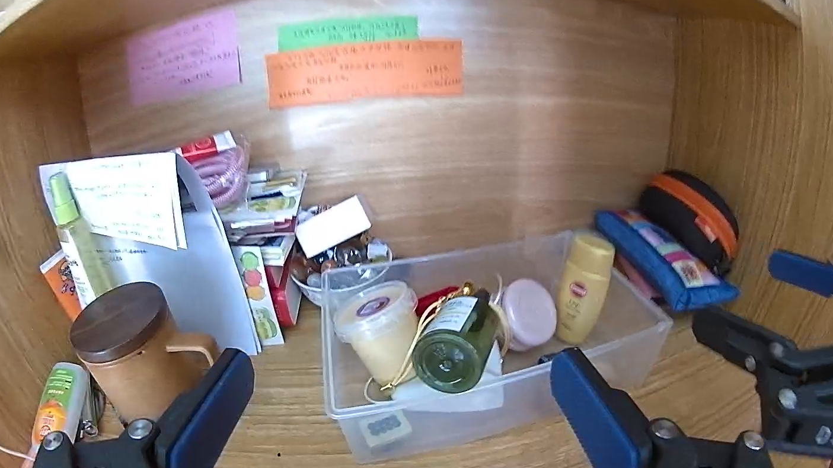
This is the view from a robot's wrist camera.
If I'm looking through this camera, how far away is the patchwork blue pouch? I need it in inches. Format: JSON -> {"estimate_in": 11.2}
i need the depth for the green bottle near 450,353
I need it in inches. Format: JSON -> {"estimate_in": 7.3}
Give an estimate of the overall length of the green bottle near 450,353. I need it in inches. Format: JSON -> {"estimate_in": 2.3}
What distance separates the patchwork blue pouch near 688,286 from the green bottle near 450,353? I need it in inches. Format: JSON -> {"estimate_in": 11.1}
